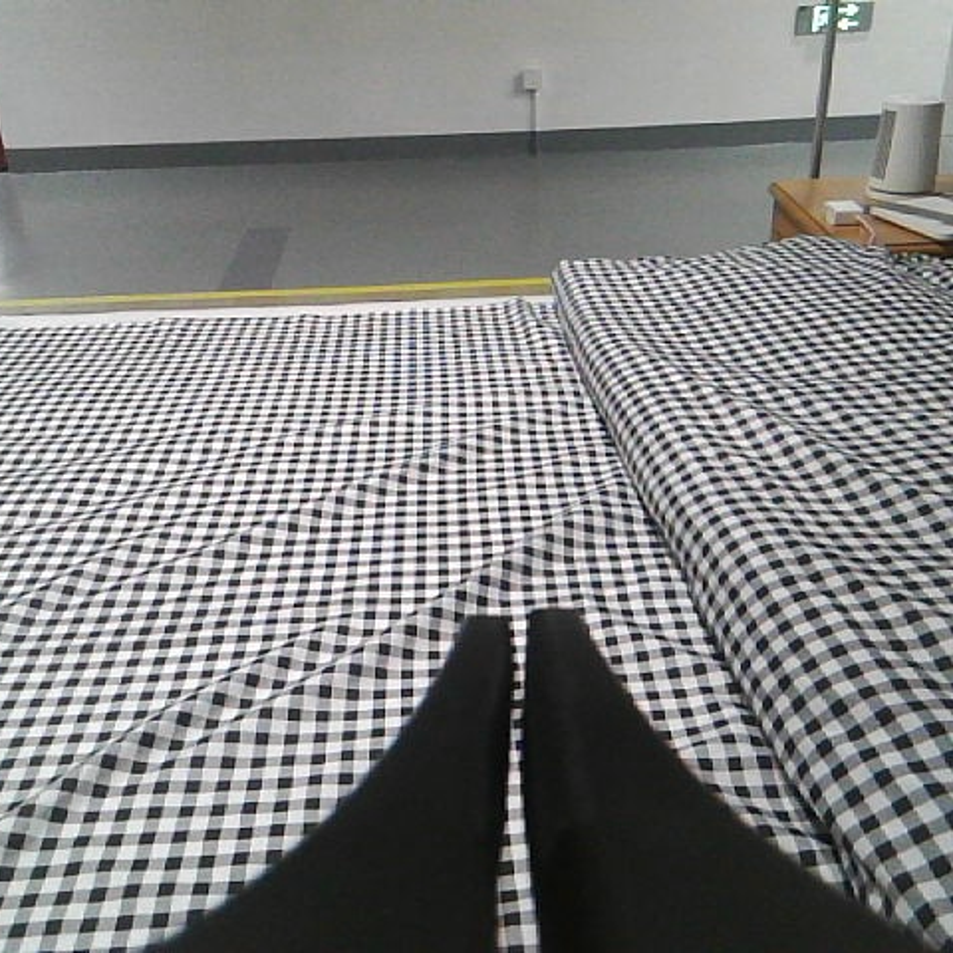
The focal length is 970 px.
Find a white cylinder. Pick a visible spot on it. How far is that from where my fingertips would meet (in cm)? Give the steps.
Where the fingertips would meet: at (526, 680), depth ~ 12.0 cm
White cylinder: at (910, 130), depth ~ 188.5 cm
Forward = object depth - fingertip depth = 188.5 - 12.0 = 176.5 cm
Right of the fingertips ~ 73.8 cm
Down from the fingertips ~ -61.8 cm
Distance = sqrt(forward**2 + right**2 + down**2) = sqrt(176.5**2 + 73.8**2 + (-61.8)**2) = 201.0 cm
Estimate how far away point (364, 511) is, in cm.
98.4
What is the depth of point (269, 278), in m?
3.243
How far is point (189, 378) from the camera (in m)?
1.297
